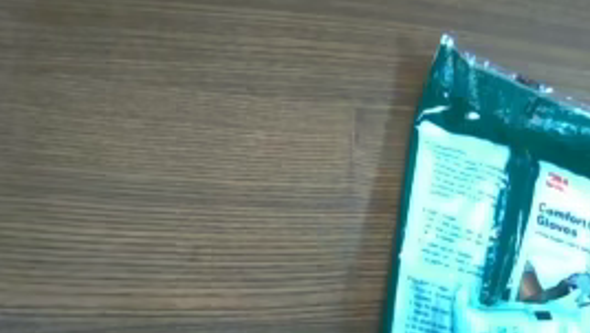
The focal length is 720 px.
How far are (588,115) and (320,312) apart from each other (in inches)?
7.53

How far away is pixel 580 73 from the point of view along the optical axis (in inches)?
16.05

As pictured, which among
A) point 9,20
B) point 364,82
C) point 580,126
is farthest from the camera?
point 580,126

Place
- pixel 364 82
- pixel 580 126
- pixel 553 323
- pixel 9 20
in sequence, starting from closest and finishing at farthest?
pixel 9 20
pixel 553 323
pixel 364 82
pixel 580 126

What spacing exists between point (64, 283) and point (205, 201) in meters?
0.067

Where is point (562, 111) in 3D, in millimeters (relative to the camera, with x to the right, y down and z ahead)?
(147, -30, 386)

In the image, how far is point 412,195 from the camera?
344 mm

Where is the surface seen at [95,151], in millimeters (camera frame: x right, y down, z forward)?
(-84, -7, 304)

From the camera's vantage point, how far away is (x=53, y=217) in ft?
0.969

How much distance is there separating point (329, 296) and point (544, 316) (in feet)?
0.331

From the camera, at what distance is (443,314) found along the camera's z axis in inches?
13.24

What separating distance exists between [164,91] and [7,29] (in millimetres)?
68

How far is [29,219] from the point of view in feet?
0.959

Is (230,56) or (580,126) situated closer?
(230,56)

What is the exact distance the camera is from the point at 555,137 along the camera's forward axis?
379 mm

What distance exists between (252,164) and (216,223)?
32 mm

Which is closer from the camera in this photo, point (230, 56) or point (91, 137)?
point (91, 137)

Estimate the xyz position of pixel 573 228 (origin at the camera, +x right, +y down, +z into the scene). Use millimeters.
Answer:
(148, 33, 375)

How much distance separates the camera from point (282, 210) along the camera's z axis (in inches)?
13.05

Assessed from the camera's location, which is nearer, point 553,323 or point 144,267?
point 144,267

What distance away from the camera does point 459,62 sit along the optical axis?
0.365 m

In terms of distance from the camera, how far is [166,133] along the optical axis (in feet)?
1.038

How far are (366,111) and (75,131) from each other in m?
0.138
